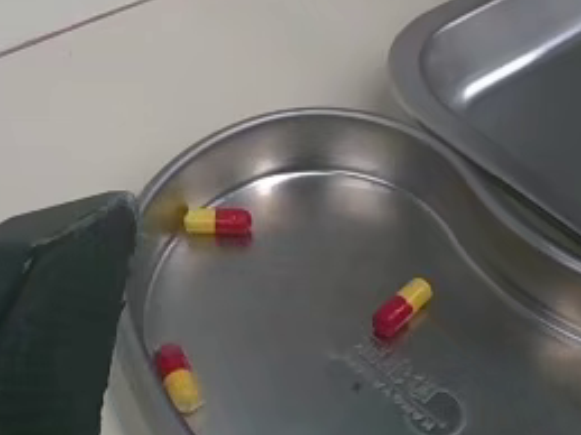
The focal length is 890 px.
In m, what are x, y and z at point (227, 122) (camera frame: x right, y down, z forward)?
(-0.021, -0.032, 0.298)

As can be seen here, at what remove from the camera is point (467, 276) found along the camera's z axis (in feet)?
0.829

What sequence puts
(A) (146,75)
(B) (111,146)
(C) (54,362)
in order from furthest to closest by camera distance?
(A) (146,75)
(B) (111,146)
(C) (54,362)

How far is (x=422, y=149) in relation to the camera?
0.271m

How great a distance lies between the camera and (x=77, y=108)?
12.04 inches

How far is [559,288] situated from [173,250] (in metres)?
0.108

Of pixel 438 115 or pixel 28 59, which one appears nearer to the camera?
pixel 438 115

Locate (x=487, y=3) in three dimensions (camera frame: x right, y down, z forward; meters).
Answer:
(0.073, -0.079, 0.320)

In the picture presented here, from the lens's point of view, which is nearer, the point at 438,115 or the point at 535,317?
the point at 535,317

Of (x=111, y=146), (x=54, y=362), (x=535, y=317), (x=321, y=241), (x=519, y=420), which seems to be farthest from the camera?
(x=111, y=146)

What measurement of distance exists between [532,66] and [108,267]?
10.49 inches

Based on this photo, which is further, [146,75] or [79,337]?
[146,75]

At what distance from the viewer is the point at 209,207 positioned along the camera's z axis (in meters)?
0.268

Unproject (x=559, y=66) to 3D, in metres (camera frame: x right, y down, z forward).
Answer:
(0.102, -0.057, 0.327)

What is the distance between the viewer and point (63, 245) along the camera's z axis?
0.266 ft

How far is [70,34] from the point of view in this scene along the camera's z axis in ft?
1.108

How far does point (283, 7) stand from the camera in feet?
1.146

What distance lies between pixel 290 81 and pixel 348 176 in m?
0.053

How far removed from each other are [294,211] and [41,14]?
0.479 feet

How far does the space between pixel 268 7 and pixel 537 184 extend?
14.6 cm

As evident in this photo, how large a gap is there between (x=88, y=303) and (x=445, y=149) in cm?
19.6

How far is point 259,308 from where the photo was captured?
0.816 feet

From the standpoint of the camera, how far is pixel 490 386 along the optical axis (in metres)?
0.229
